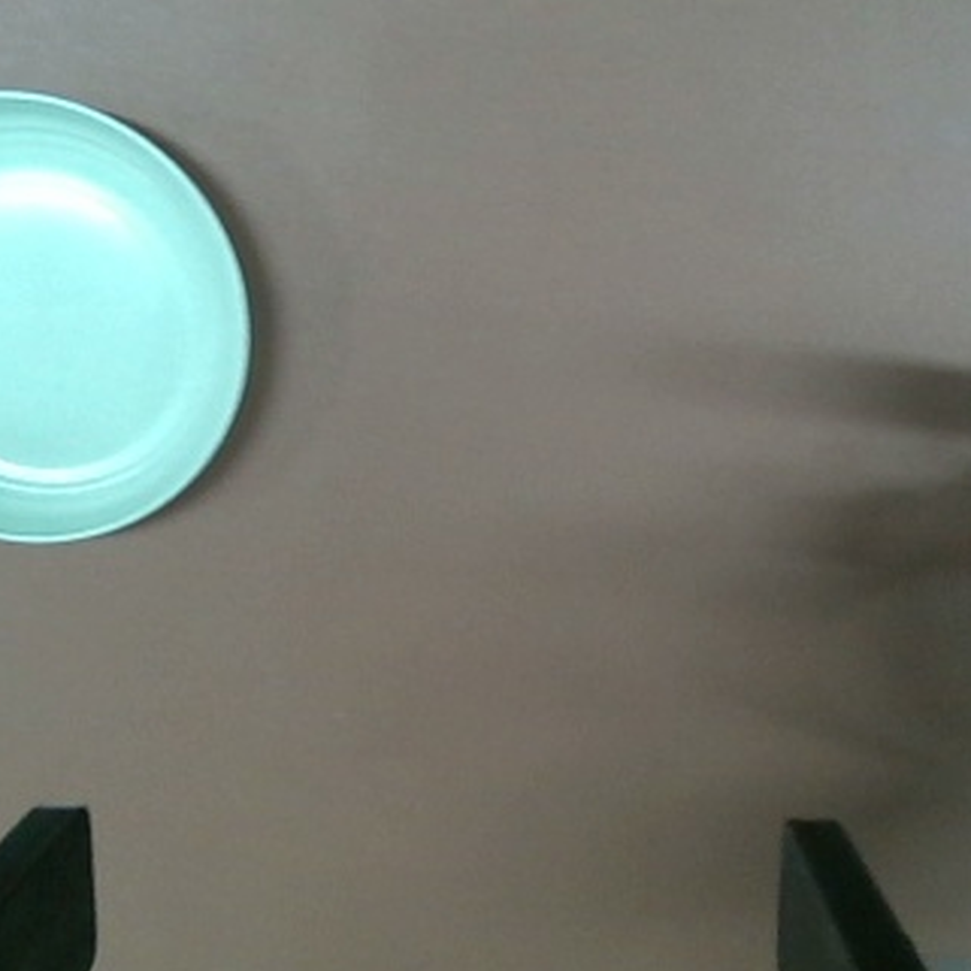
**Question:** Estimate the sideways and vertical offset of the mint-green plate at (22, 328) from the gripper's line of sight. Use cm. Answer in a sentence.
**Answer:** To center the mint-green plate on the tool axis, the gripper moves 21.4 cm to the left and 8.0 cm up.

**Question:** Along the approach direction, how far is the mint-green plate past the fingertips? Use cm. Answer in a sentence.
**Answer:** The mint-green plate lies ahead of the gripper tips, along the gripper axis, by 37.7 cm.

